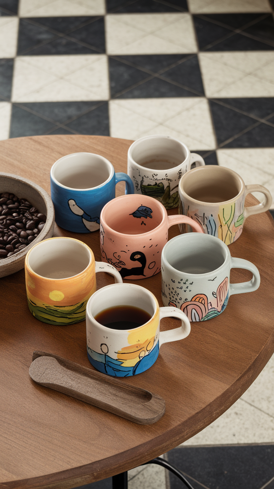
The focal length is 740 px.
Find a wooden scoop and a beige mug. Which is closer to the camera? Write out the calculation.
Wooden scoop: at (96, 388), depth ≈ 82.1 cm
Beige mug: at (219, 201), depth ≈ 103.5 cm
Depths: 82.1 < 103.5
Closer to the camera: wooden scoop
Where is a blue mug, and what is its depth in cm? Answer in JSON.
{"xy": [83, 189], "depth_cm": 96.9}
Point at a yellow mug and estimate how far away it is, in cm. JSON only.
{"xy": [62, 279], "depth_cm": 84.9}
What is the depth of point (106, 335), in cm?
80.3
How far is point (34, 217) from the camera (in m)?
0.982
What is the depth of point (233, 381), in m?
0.845
